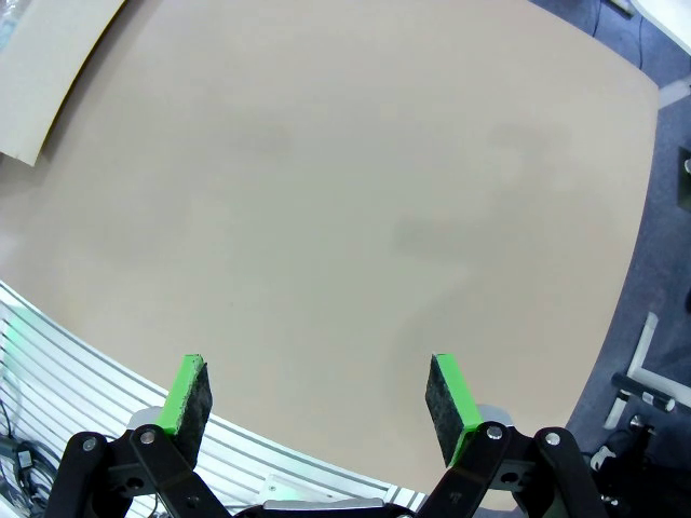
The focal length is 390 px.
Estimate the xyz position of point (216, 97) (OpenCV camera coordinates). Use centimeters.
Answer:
(-13.8, -18.0, 37.5)

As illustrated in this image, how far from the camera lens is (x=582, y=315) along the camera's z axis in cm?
37.6

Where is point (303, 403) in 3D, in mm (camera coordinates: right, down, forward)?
(-43, 140, 385)

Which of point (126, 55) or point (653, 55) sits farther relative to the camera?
point (653, 55)

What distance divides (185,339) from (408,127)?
319mm

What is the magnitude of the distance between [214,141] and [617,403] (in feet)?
5.121

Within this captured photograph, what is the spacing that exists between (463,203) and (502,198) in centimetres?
4.3

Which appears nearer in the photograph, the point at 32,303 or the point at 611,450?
the point at 32,303

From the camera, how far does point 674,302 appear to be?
118.3 centimetres

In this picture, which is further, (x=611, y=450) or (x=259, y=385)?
(x=611, y=450)

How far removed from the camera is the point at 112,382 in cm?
54.0

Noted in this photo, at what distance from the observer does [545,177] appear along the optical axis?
1.226 feet

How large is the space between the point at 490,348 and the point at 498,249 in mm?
101

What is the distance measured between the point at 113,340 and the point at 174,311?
0.093 meters

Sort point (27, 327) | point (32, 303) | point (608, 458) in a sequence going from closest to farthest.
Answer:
point (32, 303) → point (27, 327) → point (608, 458)

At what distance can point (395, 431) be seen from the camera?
383mm

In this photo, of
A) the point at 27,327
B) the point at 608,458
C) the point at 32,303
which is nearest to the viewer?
the point at 32,303

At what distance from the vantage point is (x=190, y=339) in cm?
38.6

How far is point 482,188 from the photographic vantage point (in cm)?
37.5

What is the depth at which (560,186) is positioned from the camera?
37.4 cm

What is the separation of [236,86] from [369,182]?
176 millimetres

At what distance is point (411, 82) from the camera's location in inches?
14.76

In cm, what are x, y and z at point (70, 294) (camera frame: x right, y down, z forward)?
(-33.2, 3.3, 39.1)
